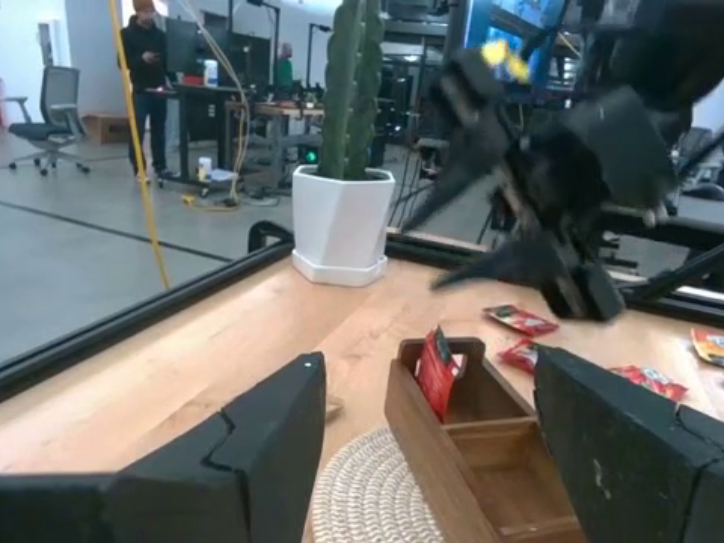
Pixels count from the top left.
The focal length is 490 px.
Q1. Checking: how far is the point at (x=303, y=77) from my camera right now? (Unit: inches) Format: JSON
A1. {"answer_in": 184.1}

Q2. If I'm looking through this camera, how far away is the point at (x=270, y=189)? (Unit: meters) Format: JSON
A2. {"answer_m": 4.671}

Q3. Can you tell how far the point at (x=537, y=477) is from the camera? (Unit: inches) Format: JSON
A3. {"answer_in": 12.2}

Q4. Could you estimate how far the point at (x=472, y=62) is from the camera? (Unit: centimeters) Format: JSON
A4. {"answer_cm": 27.5}

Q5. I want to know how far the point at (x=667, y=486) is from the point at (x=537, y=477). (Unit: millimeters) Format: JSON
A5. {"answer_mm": 279}

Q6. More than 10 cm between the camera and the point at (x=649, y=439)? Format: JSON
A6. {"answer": false}

